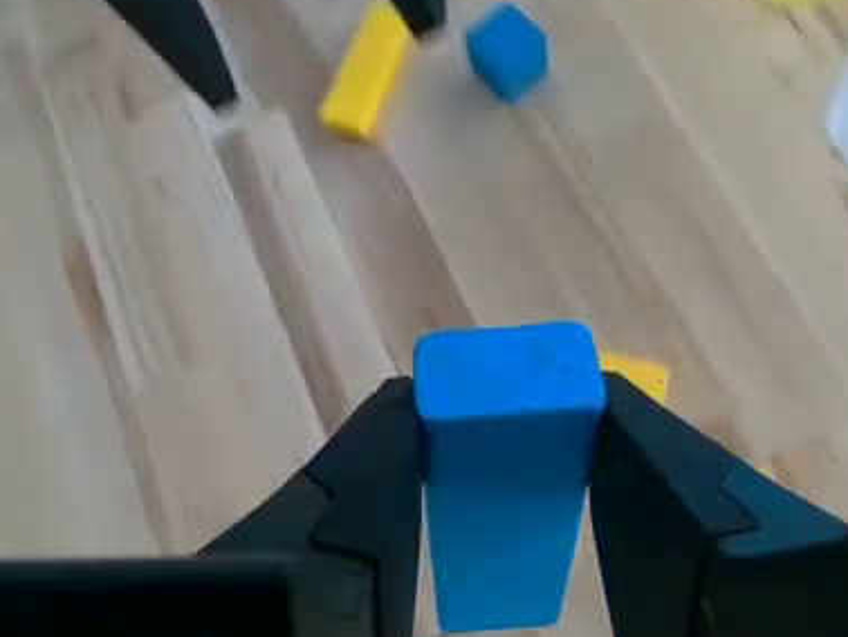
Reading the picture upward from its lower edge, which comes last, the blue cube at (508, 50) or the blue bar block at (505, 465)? the blue cube
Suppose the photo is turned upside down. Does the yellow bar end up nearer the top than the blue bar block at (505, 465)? no
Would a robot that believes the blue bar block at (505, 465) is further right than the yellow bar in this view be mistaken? no
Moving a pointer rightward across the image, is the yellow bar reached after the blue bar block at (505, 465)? no
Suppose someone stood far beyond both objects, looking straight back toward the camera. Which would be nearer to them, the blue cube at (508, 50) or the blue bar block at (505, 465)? the blue cube
